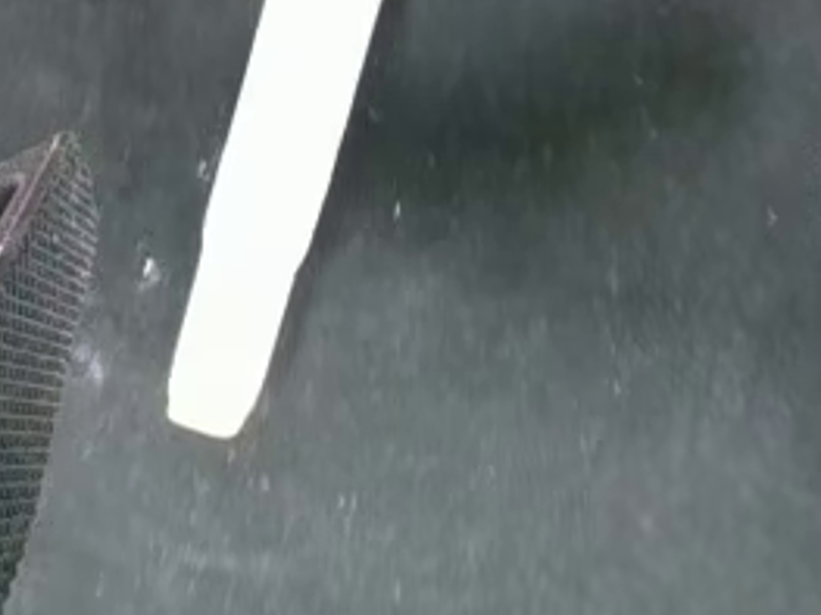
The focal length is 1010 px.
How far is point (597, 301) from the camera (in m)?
0.163
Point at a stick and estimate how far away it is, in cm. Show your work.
Position in the image: (326, 1)
Edge pixels: (263, 8), (371, 39)
Apparent size = sqrt((371 - 263)^2 + (39 - 8)^2) = 112 px
Real size ≈ 1.7 cm
Depth = focal length * real size / apparent size = 1010 * 1.7 / 112 = 15.3 cm
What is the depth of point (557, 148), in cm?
15.9
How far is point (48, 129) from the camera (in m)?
0.162
